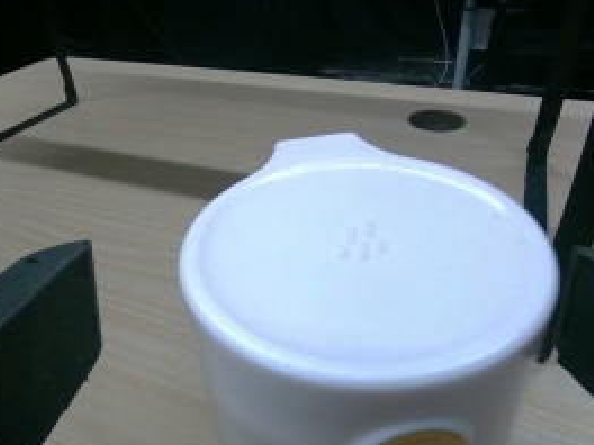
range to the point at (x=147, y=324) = 0.24 metres
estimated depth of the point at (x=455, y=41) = 2.06 metres
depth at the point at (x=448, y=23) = 2.02 metres
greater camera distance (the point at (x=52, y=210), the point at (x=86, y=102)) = The point at (x=86, y=102)
